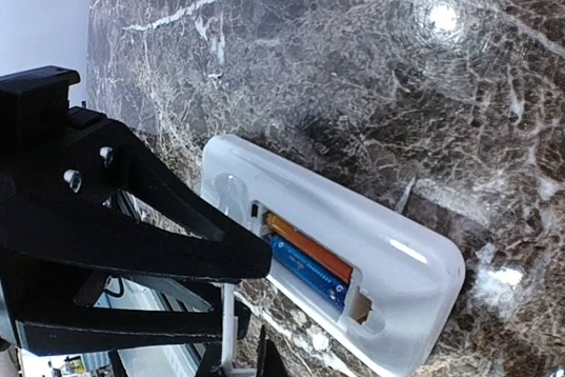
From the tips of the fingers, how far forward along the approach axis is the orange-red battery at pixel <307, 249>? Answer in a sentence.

The fingertips would come level with the orange-red battery at pixel <307, 249> after a forward move of 0.031 m.

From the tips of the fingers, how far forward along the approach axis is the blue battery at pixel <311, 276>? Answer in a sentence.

The fingertips would come level with the blue battery at pixel <311, 276> after a forward move of 0.026 m.

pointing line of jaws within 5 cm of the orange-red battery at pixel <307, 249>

Yes.

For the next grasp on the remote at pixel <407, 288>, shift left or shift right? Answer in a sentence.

Relative to the end effector, the remote at pixel <407, 288> falls on the right.

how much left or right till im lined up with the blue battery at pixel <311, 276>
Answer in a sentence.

Taken left-right from the claw, the blue battery at pixel <311, 276> is located 0.023 m to the right.

